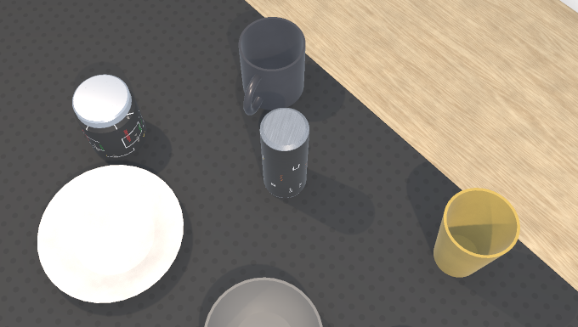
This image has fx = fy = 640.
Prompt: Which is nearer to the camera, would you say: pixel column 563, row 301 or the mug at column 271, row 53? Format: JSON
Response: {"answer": "pixel column 563, row 301"}

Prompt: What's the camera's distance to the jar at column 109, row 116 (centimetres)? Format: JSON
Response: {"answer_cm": 73.1}

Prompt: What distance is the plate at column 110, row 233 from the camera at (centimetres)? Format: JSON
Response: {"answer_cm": 76.5}

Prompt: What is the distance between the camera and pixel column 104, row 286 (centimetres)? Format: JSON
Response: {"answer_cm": 72.9}

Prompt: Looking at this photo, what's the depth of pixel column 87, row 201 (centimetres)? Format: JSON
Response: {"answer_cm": 78.0}

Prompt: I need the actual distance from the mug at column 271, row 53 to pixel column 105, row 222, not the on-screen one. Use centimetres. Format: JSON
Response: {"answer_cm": 31.3}

